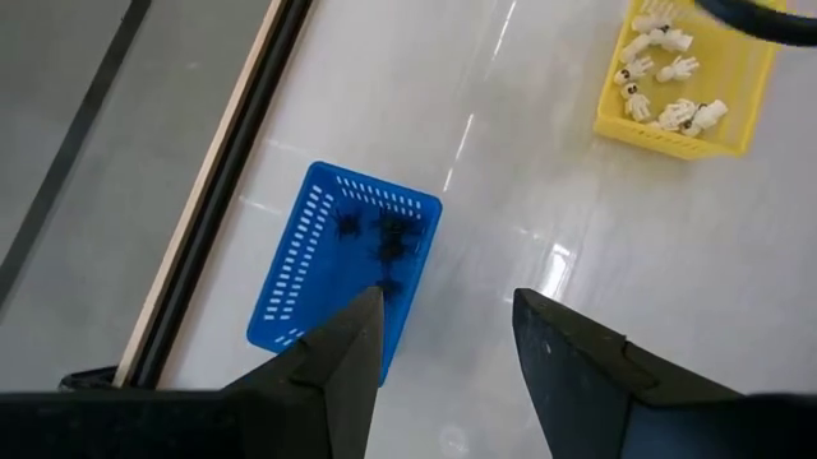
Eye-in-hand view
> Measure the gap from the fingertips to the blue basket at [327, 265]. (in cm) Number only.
28
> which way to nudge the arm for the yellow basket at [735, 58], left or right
right
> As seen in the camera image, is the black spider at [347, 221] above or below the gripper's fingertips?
above
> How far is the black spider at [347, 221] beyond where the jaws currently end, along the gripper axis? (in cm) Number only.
26
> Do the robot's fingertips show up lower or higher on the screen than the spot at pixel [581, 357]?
higher
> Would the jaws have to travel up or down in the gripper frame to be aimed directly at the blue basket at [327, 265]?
down
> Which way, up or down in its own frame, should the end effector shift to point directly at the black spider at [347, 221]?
down
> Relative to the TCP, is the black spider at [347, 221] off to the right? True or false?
false
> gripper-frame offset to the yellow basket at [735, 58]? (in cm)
right 27, then up 8, then forward 29
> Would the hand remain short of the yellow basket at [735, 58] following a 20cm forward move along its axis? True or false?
true
